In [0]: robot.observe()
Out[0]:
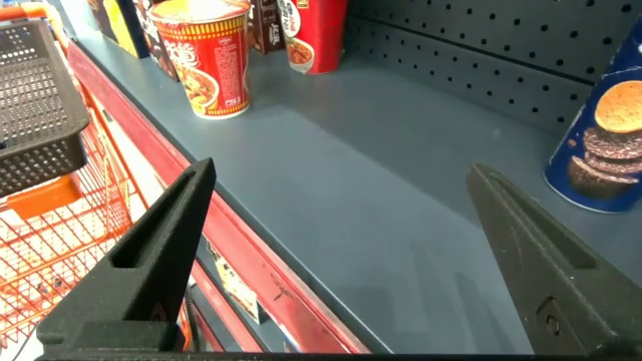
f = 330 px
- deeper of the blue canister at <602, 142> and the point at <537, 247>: The blue canister at <602, 142>.
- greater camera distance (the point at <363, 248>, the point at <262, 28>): The point at <262, 28>.
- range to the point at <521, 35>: 324mm.
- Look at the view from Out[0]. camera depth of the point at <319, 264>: 251mm.
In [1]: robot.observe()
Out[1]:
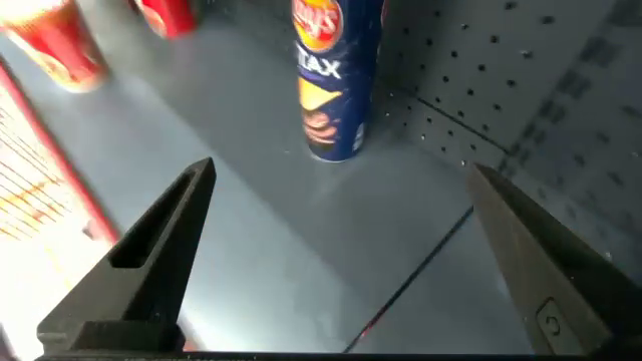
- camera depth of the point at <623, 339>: 61mm.
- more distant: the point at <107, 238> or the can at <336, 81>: The point at <107, 238>.
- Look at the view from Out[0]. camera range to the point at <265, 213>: 288mm.
